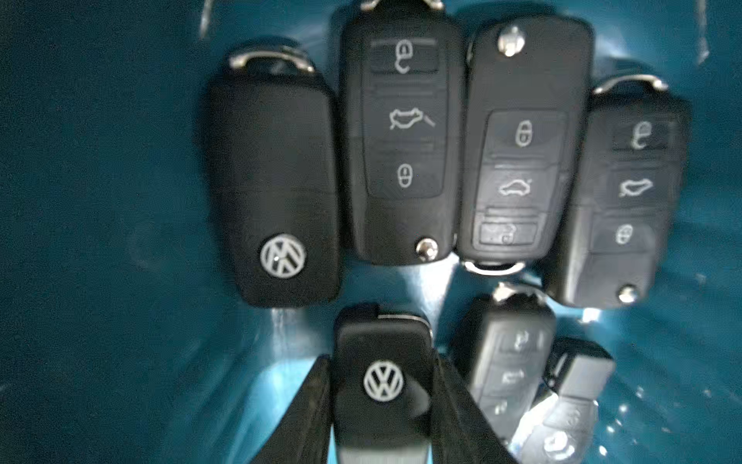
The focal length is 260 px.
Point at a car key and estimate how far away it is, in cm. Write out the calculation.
Location: (383, 385)
Opposite edges: (332, 383), (431, 383)
Span in the image = 431 - 332 = 99 px
Real span ≈ 3.0 cm
Depth = focal length × real span / span in the image = 260 × 3.0 / 99 = 7.9 cm
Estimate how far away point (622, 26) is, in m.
0.076
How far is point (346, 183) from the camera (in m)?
0.071
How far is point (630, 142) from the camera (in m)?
0.070
